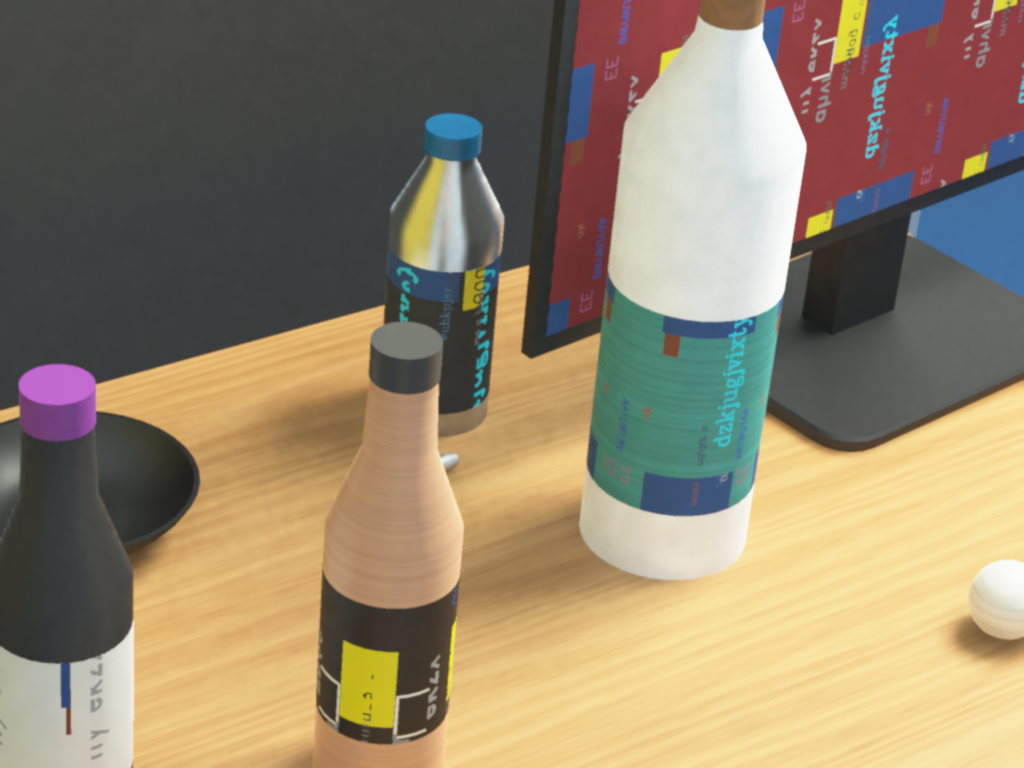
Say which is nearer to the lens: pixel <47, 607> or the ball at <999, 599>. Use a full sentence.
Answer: When pixel <47, 607> and the ball at <999, 599> are compared by distance to the camera, the closer is pixel <47, 607>.
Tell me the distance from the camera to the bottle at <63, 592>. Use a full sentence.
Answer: Looking through the camera, the bottle at <63, 592> is about 1.06 metres away.
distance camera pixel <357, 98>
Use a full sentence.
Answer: The range from the camera to pixel <357, 98> is 1.68 metres.
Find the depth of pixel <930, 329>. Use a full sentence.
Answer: The distance between the lens and pixel <930, 329> is 1.57 metres.
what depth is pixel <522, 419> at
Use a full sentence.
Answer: The distance between the lens and pixel <522, 419> is 1.47 metres.
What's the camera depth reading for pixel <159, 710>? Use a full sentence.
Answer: The camera sees pixel <159, 710> at a depth of 1.23 metres.
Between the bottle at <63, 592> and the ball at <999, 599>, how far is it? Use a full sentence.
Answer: Measured in 3D, the distance from the ball at <999, 599> to the bottle at <63, 592> is 0.49 metres.
